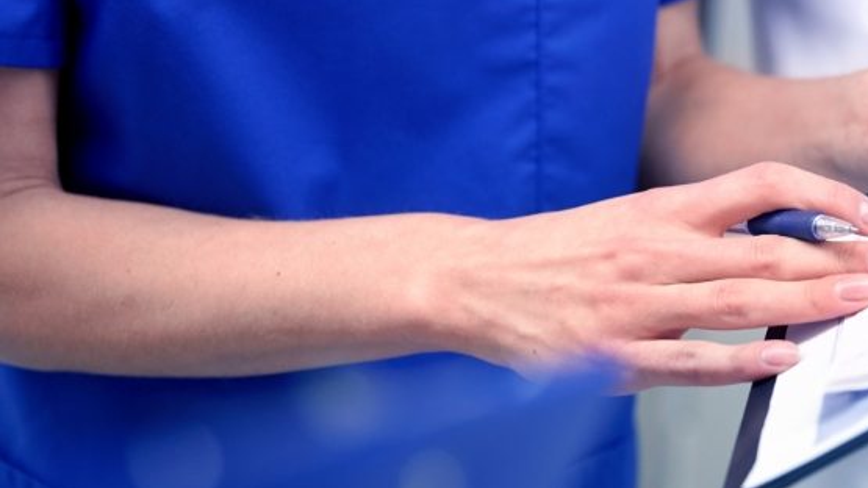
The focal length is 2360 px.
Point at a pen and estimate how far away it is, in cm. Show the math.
Position in the image: (801, 226)
Edge pixels: (748, 221), (857, 230)
Apparent size = sqrt((857 - 748)**2 + (230 - 221)**2) = 109 px
Real size ~ 4.2 cm
Distance from the camera = focal length * real size / apparent size = 2360 * 4.2 / 109 = 90.9 cm
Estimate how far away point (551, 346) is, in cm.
89.2
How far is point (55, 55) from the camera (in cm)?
93.8
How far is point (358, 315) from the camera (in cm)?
91.9
